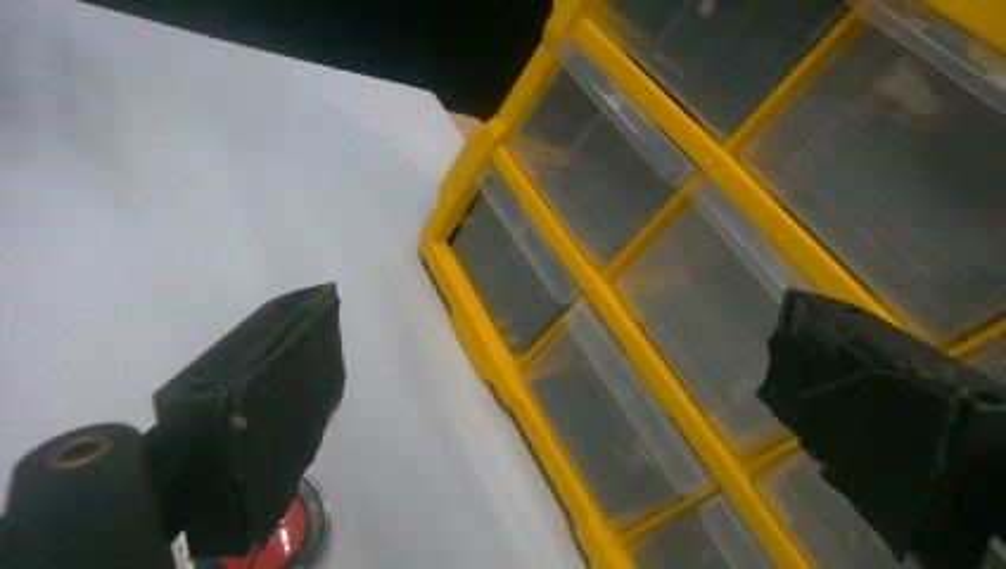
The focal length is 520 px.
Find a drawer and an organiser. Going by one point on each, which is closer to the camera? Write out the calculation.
Drawer: at (606, 164), depth ≈ 29.7 cm
Organiser: at (703, 285), depth ≈ 26.0 cm
Comparison: 26.0 < 29.7
Closer to the camera: organiser
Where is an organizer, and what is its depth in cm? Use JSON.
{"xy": [665, 193], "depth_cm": 27.1}
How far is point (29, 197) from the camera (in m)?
0.284
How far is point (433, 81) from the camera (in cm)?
64.1
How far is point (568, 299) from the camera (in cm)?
31.0
